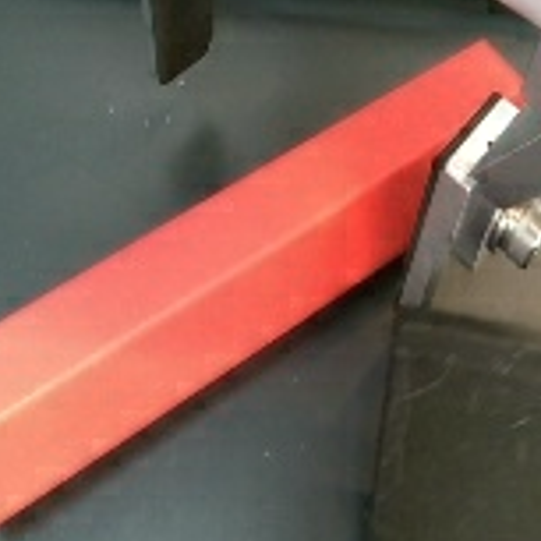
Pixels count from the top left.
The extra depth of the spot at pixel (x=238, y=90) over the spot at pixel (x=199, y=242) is six centimetres.
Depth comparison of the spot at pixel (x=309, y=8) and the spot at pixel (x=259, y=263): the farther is the spot at pixel (x=309, y=8).
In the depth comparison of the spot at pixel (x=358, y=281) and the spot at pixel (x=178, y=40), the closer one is the spot at pixel (x=358, y=281).
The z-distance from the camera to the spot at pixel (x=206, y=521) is thirteen centimetres.
